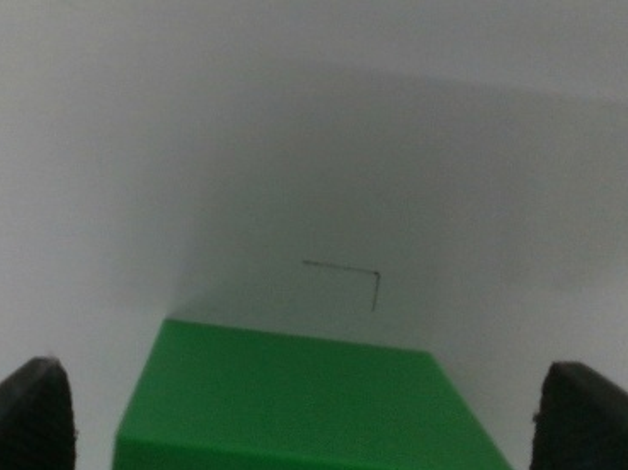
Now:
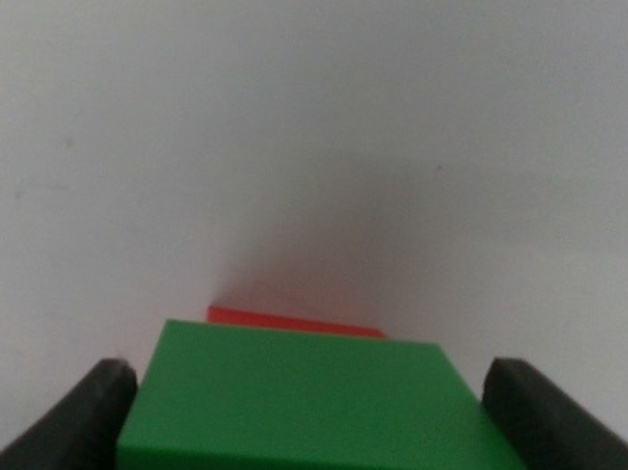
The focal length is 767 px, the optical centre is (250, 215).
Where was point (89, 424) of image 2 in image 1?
on the gripper
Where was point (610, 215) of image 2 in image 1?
out of view
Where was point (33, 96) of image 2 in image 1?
out of view
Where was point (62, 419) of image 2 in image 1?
on the gripper
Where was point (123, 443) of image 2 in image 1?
on the gripper
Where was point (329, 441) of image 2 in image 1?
on the gripper
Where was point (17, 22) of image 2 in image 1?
out of view
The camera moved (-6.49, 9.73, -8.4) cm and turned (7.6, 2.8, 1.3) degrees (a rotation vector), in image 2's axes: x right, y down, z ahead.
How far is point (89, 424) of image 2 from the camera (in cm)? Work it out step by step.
In image 1: it moves with the camera, so can't triangulate
Depth ≈ 9.6 cm
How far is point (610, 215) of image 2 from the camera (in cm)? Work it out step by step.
In image 1: out of view, so can't triangulate
Depth ≈ 22.2 cm
